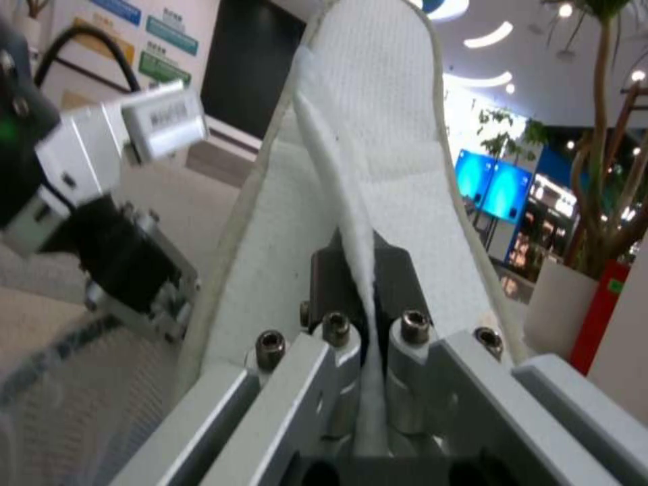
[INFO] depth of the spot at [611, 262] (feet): 4.7
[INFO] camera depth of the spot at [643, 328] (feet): 3.9
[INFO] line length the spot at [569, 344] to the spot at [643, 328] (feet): 1.3
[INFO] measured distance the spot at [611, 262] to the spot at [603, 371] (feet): 1.3
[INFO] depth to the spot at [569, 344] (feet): 5.2
